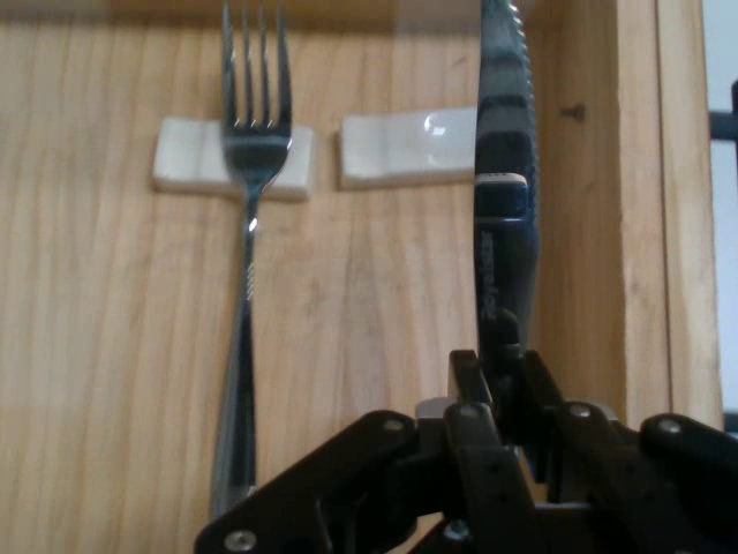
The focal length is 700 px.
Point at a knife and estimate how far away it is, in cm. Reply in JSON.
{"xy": [505, 155], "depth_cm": 16.7}
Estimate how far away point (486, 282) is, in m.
0.172
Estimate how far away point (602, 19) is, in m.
0.280
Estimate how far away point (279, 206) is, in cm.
34.0
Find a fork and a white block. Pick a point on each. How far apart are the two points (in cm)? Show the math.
Fork: pixel (255, 144), depth ≈ 32.5 cm
White block: pixel (416, 147), depth ≈ 32.8 cm
Gap across the image ≈ 7.5 cm
Depth gap = 32.8 - 32.5 = 0.3 cm
Straight-line distance = √(gap across the image² + depth gap²) = √(7.5² + 0.3²) = 7.5 cm
